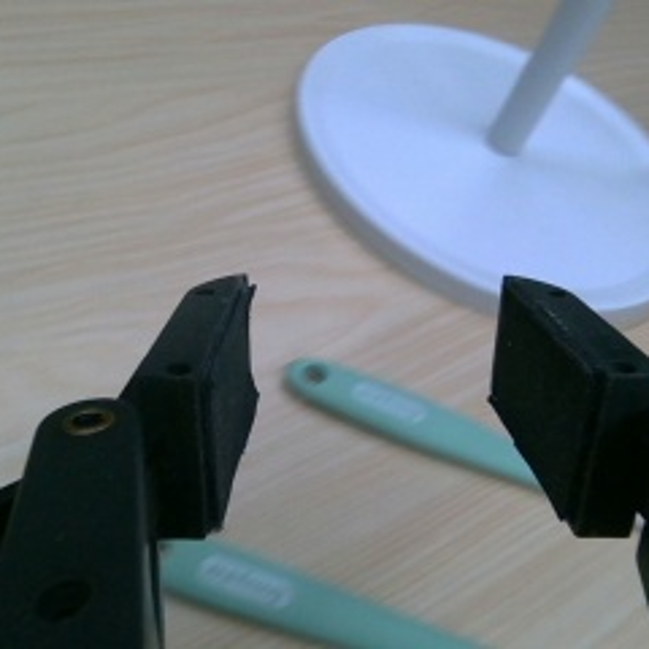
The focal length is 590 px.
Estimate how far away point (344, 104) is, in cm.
27.8
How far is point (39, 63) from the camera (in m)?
0.26
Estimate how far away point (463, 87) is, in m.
0.32
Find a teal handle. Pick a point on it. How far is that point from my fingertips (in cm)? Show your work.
Where the fingertips would meet: pixel (390, 335), depth ≈ 11.2 cm
Teal handle: pixel (396, 412), depth ≈ 19.0 cm
Forward = object depth - fingertip depth = 19.0 - 11.2 = 7.8 cm
Right of the fingertips ≈ 0.9 cm
Down from the fingertips ≈ 2.6 cm
Distance = √(forward² + right² + down²) = √(7.8² + 0.9² + 2.6²) = 8.3 cm
